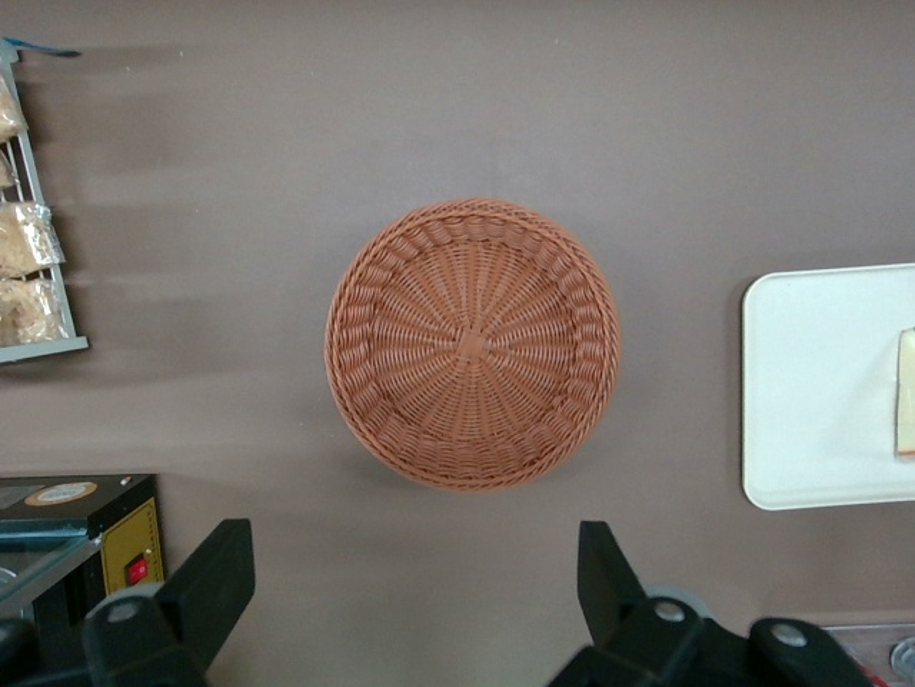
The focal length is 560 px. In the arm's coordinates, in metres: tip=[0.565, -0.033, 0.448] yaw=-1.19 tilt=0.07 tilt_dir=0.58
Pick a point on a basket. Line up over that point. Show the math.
Basket: at (472, 344)
Spot straight below the gripper: (453, 358)
Error right in the image: about 0.021 m
Error up in the image: about 0.015 m
Image right, in the arm's axes = (cos(yaw), sin(yaw)) = (cos(-1.19), sin(-1.19)) = (0.372, -0.928)
Image up, in the arm's axes = (-sin(yaw), cos(yaw)) = (0.928, 0.372)
Move = error right * image right + error up * image up = 0.021 * (0.372, -0.928) + 0.015 * (0.928, 0.372) = (0.022, -0.014) m
Goal = tip + move = (0.565, -0.033) + (0.022, -0.014) = (0.587, -0.047) m
Distance to move = sqrt(0.022^2 + (-0.014)^2) = 0.026 m
Lined up before the move (within 0.02 m)? 0.026 >= 0.02, so no
